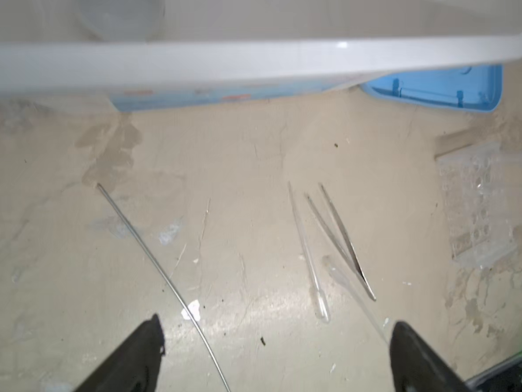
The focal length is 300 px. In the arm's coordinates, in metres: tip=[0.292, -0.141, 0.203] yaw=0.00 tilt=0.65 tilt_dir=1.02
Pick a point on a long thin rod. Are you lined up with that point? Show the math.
Long thin rod: pixel (100, 188)
Where the gripper would land, going straight down: (194, 246)
Offset right in the picture ≈ -0.076 m
Offset up in the picture ≈ 0.048 m
Picture right, in the arm's axes = (cos(yaw), sin(yaw)) = (cos(0.00), sin(0.00)) = (1.000, 0.000)
Picture up, in the arm's axes = (-sin(yaw), cos(yaw)) = (0.000, 1.000)
Move = offset right × picture right + offset up × picture up = -0.076 × (1.000, 0.000) + 0.048 × (0.000, 1.000) = (-0.076, 0.048) m
Target = tip + move = (0.292, -0.141) + (-0.076, 0.048) = (0.216, -0.093) m
Length of the move = √((-0.076)² + 0.048²) = 0.090 m
Lined up (within 0.02 m)? 0.090 ≥ 0.02, so no
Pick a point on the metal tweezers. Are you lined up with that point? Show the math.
Metal tweezers: pixel (350, 257)
Where the gripper would land, going straight down: (194, 246)
Offset right in the picture ≈ 0.170 m
Offset up in the picture ≈ -0.022 m
Picture right, in the arm's axes = (cos(yaw), sin(yaw)) = (cos(0.00), sin(0.00)) = (1.000, 0.000)
Picture up, in the arm's axes = (-sin(yaw), cos(yaw)) = (0.000, 1.000)
Move = offset right × picture right + offset up × picture up = 0.170 × (1.000, 0.000) + (-0.022) × (0.000, 1.000) = (0.170, -0.022) m
Target = tip + move = (0.292, -0.141) + (0.170, -0.022) = (0.462, -0.163) m
Length of the move = √(0.170² + (-0.022)²) = 0.171 m
Lined up (within 0.02 m)? 0.171 ≥ 0.02, so no
